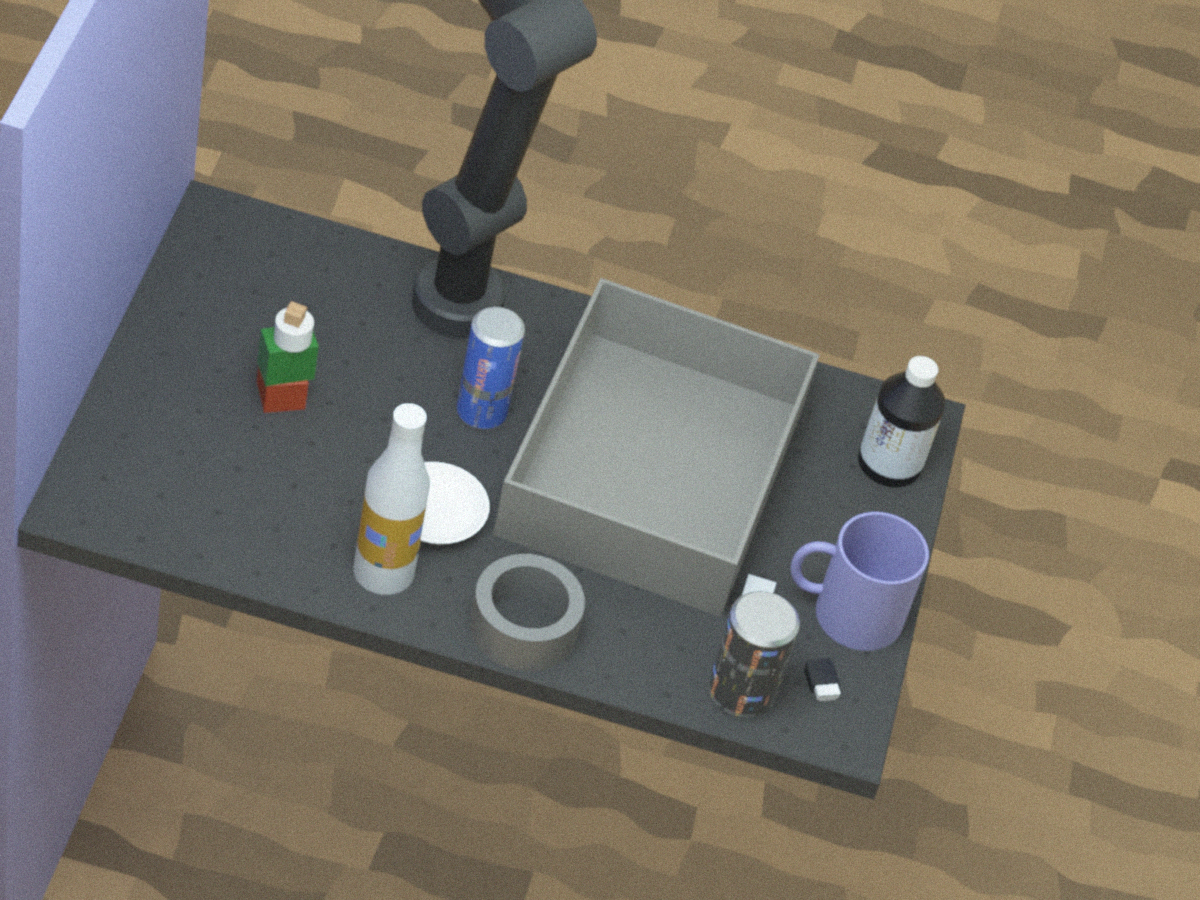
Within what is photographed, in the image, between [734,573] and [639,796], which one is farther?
[639,796]

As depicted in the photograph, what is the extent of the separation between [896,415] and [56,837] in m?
1.199

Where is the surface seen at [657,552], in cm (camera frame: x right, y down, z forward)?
(5.6, 10.0, 302.1)

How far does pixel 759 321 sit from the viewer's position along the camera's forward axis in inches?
177.80

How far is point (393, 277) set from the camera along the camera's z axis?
3.289 metres

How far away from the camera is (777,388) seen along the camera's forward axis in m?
3.246

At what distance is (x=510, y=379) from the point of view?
312.2 centimetres

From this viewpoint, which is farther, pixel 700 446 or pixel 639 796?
pixel 639 796

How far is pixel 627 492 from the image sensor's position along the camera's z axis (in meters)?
3.141

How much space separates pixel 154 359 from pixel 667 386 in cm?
53.3

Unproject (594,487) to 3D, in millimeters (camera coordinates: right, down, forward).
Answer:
(-6, 38, 3139)

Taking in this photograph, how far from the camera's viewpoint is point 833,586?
3026 mm

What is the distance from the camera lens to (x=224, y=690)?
3942mm

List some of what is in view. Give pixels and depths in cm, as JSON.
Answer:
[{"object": "block", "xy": [285, 361], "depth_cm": 308.5}, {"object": "plug", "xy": [822, 678], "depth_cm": 301.2}]

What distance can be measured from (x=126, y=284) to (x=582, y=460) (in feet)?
1.639

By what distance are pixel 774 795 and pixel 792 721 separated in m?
0.998

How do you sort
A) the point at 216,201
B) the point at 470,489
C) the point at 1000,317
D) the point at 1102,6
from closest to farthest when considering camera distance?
the point at 470,489 < the point at 216,201 < the point at 1000,317 < the point at 1102,6

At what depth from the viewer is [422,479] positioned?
2.909 m
